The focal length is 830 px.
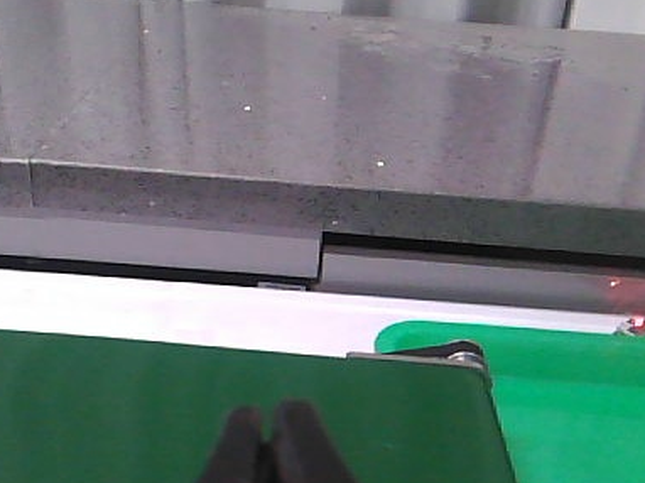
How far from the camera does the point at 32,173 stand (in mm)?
603

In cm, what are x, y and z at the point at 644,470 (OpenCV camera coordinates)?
(18.9, 13.5, 50.7)

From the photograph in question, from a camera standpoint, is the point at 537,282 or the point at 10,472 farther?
the point at 537,282

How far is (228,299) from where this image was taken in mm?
631

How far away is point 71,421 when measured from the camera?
39.0 cm

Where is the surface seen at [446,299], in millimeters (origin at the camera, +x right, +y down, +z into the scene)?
(98, 46, 671)

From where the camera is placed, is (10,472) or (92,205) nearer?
(10,472)

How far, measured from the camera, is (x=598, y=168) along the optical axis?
2.282ft

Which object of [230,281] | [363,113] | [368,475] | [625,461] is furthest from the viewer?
[363,113]

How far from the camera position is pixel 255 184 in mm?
612

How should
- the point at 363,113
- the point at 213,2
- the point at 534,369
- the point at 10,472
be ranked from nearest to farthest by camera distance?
1. the point at 10,472
2. the point at 534,369
3. the point at 363,113
4. the point at 213,2

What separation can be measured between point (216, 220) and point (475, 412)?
0.273 meters

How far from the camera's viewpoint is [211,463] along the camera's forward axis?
9.3 centimetres

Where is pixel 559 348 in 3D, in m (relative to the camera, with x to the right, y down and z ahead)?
(0.157, 0.071, 0.567)

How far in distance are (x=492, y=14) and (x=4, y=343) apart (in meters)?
0.930

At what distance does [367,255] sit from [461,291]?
81 mm

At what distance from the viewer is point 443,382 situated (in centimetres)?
44.7

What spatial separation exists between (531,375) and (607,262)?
144 millimetres

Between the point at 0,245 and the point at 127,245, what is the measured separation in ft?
0.327

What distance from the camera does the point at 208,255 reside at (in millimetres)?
648

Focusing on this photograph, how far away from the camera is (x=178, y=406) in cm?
40.9

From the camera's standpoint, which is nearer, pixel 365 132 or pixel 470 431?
pixel 470 431

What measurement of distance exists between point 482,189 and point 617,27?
673mm
